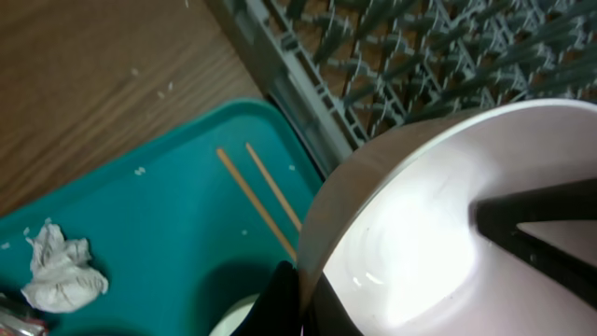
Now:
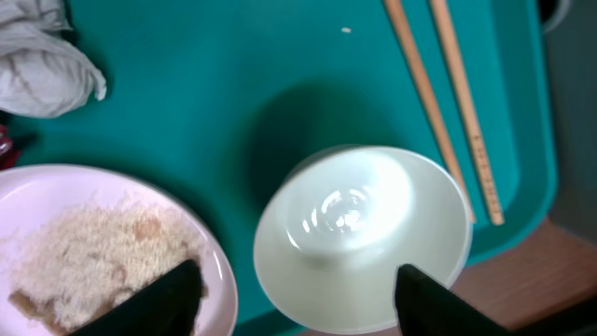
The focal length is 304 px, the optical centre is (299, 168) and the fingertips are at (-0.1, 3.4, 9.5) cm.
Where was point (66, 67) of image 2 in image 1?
[89, 282]
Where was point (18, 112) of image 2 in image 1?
[55, 312]
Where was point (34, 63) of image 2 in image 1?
[71, 283]
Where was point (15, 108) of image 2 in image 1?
[56, 310]
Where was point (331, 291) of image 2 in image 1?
out of view
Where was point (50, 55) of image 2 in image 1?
[81, 278]
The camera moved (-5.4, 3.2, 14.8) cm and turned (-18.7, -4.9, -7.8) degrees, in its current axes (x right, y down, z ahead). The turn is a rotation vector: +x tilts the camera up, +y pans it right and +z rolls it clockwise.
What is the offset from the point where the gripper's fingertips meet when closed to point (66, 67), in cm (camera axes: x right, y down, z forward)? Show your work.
Match in image 1: (89, 282)
Lens distortion: small
Corrected for the turn = (89, 282) rotated by (18.7, 4.9, 7.8) degrees = (129, 151)
Parallax in y = 151 - 67 = 84 px
Pixels from centre = 151 - 168 = -17 px
Depth = (focal length * move down - pixels from centre * move ahead) / parallax = (304 * 3.2 - (-17) * 14.8) / 84 = (972.8 - (-251.6)) / 84 = 1224.4 / 84 = 14.6 cm
Right of the camera ~ -11.4 cm
Down from the camera ~ -4.9 cm
Offset = (right, down, depth) - fingertips = (-11.4, -4.9, 14.6) - (-0.1, 3.4, 9.5) = (-11.3, -8.3, 5.1) cm
If I closed now, would that point be between the fingertips? no
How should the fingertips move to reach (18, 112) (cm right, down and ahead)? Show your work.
Match in image 1: (55, 312)
Lens distortion: small
Corrected for the turn = (55, 312) rotated by (18.7, 4.9, 7.8) degrees = (102, 171)
Parallax in x = 102 - 18 = 84 px
Pixels from centre = 102 - 299 = -197 px
Depth = (focal length * move right - pixels from centre * move ahead) / parallax = (304 * (-5.4) - (-197) * 14.8) / 84 = (-1641.6 - (-2915.6)) / 84 = 1274 / 84 = 15.2 cm
Right of the camera ~ -14.2 cm
Down from the camera ~ -2.9 cm
Offset = (right, down, depth) - fingertips = (-14.2, -2.9, 15.2) - (-0.1, 3.4, 9.5) = (-14.1, -6.3, 5.7) cm
If I closed now, would that point be between the fingertips? no
